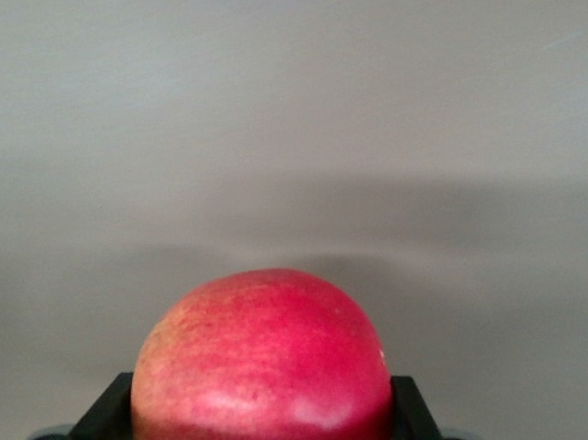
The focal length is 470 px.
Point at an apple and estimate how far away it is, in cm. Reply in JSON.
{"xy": [262, 380], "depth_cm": 11.8}
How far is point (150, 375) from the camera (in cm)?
12.7
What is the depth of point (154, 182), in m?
0.23
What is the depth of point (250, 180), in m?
0.22
